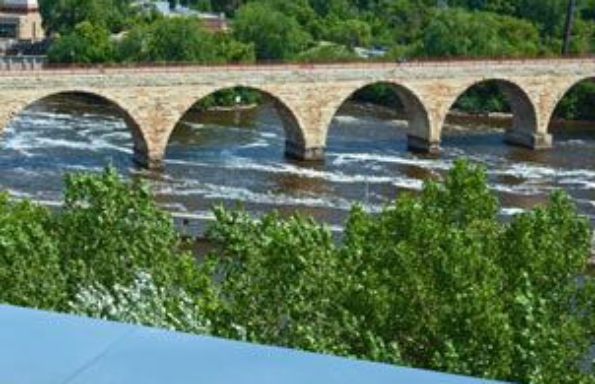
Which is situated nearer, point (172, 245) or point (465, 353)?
point (465, 353)

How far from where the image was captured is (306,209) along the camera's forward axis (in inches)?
1541

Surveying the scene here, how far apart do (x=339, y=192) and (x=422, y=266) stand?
2483 cm

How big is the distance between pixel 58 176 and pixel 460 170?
22491 mm

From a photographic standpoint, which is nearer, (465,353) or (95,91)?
(465,353)

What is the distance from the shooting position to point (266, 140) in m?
54.7

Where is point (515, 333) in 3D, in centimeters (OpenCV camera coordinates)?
(272, 179, 1531)

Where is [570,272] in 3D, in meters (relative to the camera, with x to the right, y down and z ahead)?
(4.42, 1.33, 19.98)

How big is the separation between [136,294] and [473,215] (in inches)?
393

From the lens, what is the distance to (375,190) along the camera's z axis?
43.8m

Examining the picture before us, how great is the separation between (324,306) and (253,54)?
6097 centimetres

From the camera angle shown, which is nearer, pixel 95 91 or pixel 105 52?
pixel 95 91

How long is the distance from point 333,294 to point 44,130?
39.9m

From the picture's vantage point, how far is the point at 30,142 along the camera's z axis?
165 feet

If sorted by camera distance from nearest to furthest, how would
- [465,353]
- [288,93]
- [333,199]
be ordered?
[465,353], [333,199], [288,93]

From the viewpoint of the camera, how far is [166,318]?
13.5 meters

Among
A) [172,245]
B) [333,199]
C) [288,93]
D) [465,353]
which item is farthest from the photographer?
[288,93]

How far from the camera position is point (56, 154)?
47347 mm

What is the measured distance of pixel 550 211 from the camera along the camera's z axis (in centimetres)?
2177

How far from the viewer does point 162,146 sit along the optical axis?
46.8 m

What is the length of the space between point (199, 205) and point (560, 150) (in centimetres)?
2189

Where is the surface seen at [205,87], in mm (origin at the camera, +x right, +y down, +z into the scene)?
(-3700, -4221, 47696)

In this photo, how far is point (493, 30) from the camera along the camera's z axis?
76.9 metres
